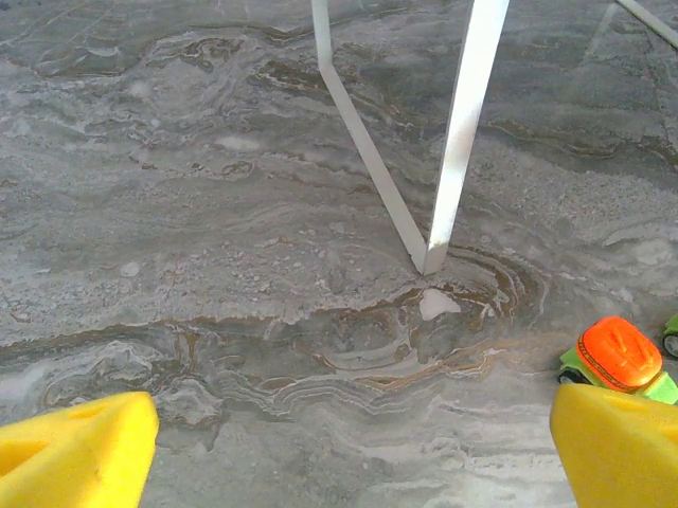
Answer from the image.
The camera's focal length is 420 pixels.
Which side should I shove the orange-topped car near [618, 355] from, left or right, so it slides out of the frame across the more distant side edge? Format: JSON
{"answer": "right"}
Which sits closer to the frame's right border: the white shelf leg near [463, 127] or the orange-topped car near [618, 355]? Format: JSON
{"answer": "the orange-topped car"}
